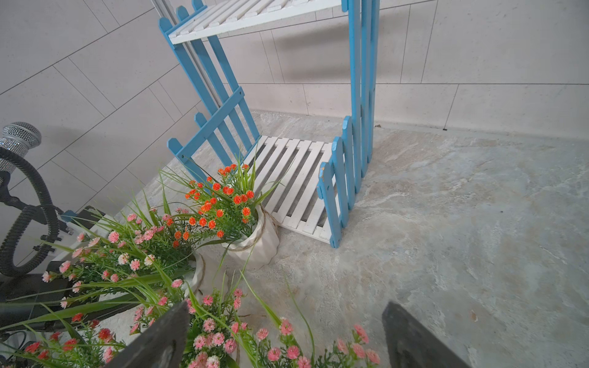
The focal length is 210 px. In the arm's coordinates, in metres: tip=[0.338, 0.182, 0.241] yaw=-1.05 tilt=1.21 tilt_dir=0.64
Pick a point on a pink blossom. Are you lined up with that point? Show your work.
Pink blossom: pixel (275, 351)
Where the gripper would land, going straight down: (338, 363)
Gap right in the picture ~ -0.036 m
Gap up in the picture ~ -0.004 m
Picture right, in the arm's axes = (cos(yaw), sin(yaw)) = (cos(-1.05), sin(-1.05)) = (0.498, -0.867)
Picture up, in the arm's axes = (-sin(yaw), cos(yaw)) = (0.867, 0.498)
Move = gap right * picture right + gap up * picture up = -0.036 * (0.498, -0.867) + (-0.004) * (0.867, 0.498) = (-0.021, 0.029) m
New position = tip + move = (0.338, 0.182) + (-0.021, 0.029) = (0.317, 0.211) m
Distance to move = sqrt((-0.021)**2 + 0.029**2) = 0.036 m
Lined up (within 0.02 m)? 0.036 >= 0.02, so no
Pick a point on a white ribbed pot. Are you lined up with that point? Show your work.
White ribbed pot: pixel (260, 244)
Where the gripper would land, going straight down: (338, 363)
Gap right in the picture ~ -0.094 m
Gap up in the picture ~ 0.136 m
Picture right, in the arm's axes = (cos(yaw), sin(yaw)) = (cos(-1.05), sin(-1.05)) = (0.498, -0.867)
Picture up, in the arm's axes = (-sin(yaw), cos(yaw)) = (0.867, 0.498)
Move = gap right * picture right + gap up * picture up = -0.094 * (0.498, -0.867) + 0.136 * (0.867, 0.498) = (0.071, 0.149) m
New position = tip + move = (0.338, 0.182) + (0.071, 0.149) = (0.409, 0.331) m
Distance to move = sqrt(0.071**2 + 0.149**2) = 0.165 m
Lined up (within 0.02 m)? 0.165 >= 0.02, so no
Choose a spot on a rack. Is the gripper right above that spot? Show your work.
Rack: pixel (285, 157)
Where the gripper would land, going straight down: (338, 363)
Gap right in the picture ~ -0.066 m
Gap up in the picture ~ 0.367 m
Picture right, in the arm's axes = (cos(yaw), sin(yaw)) = (cos(-1.05), sin(-1.05)) = (0.498, -0.867)
Picture up, in the arm's axes = (-sin(yaw), cos(yaw)) = (0.867, 0.498)
Move = gap right * picture right + gap up * picture up = -0.066 * (0.498, -0.867) + 0.367 * (0.867, 0.498) = (0.285, 0.240) m
New position = tip + move = (0.338, 0.182) + (0.285, 0.240) = (0.623, 0.422) m
Distance to move = sqrt(0.285**2 + 0.240**2) = 0.373 m
Lined up (within 0.02 m)? 0.373 >= 0.02, so no
